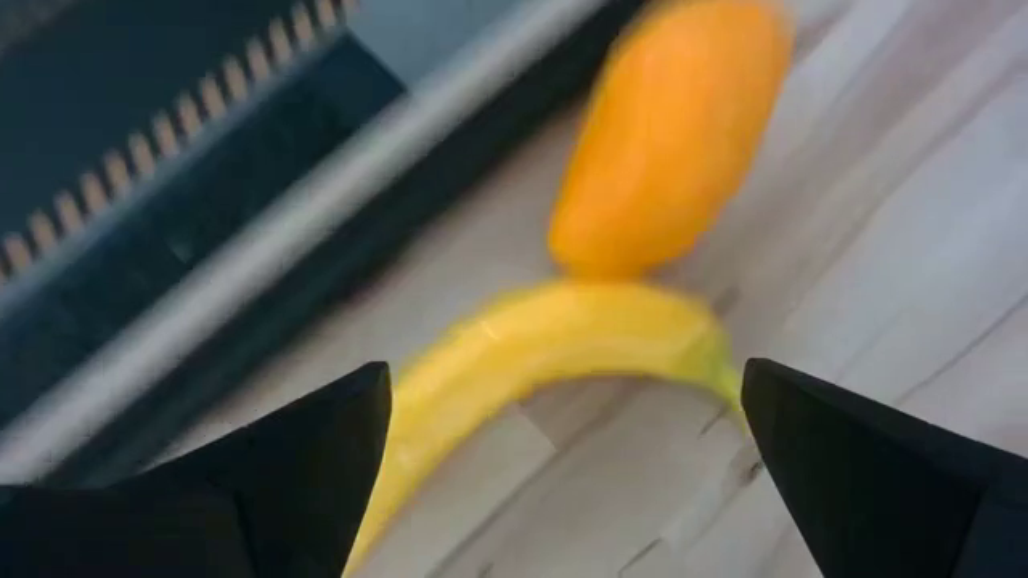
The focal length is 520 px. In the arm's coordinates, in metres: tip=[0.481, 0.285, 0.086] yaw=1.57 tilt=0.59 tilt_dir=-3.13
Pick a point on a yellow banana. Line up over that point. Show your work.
Yellow banana: at (538, 344)
Going straight down, the gripper lands at: (549, 401)
Error right in the image ~ -0.004 m
Error up in the image ~ 0.017 m
Image right, in the arm's axes = (cos(yaw), sin(yaw)) = (cos(1.57), sin(1.57)) = (0.001, 1.000)
Image up, in the arm's axes = (-sin(yaw), cos(yaw)) = (-1.000, 0.001)
Move = error right * image right + error up * image up = -0.004 * (0.001, 1.000) + 0.017 * (-1.000, 0.001) = (-0.017, -0.004) m
Target = tip + move = (0.481, 0.285) + (-0.017, -0.004) = (0.464, 0.281) m
Distance to move = sqrt((-0.017)**2 + (-0.004)**2) = 0.017 m
Lined up before moving (within 0.02 m)? 0.017 < 0.02, so yes
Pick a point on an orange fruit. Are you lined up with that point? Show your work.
Orange fruit: at (675, 129)
Going straight down, the gripper lands at: (549, 401)
Error right in the image ~ 0.040 m
Error up in the image ~ 0.083 m
Image right, in the arm's axes = (cos(yaw), sin(yaw)) = (cos(1.57), sin(1.57)) = (0.001, 1.000)
Image up, in the arm's axes = (-sin(yaw), cos(yaw)) = (-1.000, 0.001)
Move = error right * image right + error up * image up = 0.040 * (0.001, 1.000) + 0.083 * (-1.000, 0.001) = (-0.083, 0.040) m
Target = tip + move = (0.481, 0.285) + (-0.083, 0.040) = (0.398, 0.325) m
Distance to move = sqrt((-0.083)**2 + 0.040**2) = 0.092 m
Lined up (within 0.02 m)? 0.092 >= 0.02, so no
